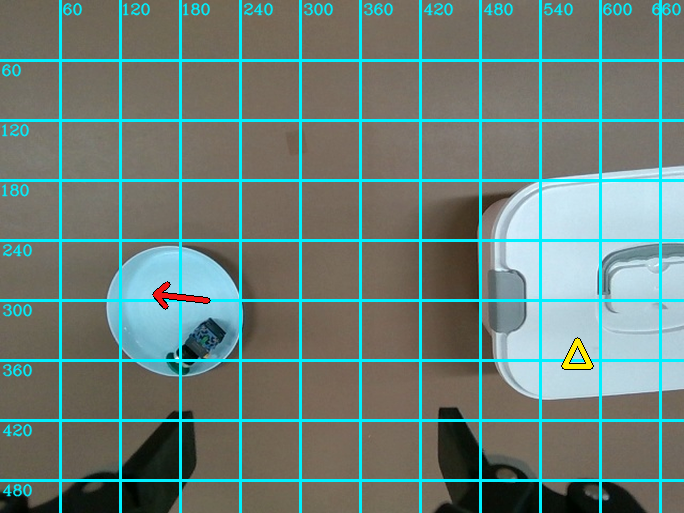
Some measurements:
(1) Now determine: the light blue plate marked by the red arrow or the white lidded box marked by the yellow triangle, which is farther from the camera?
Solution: the light blue plate
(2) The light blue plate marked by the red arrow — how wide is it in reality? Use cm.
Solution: about 18.8 centimeters
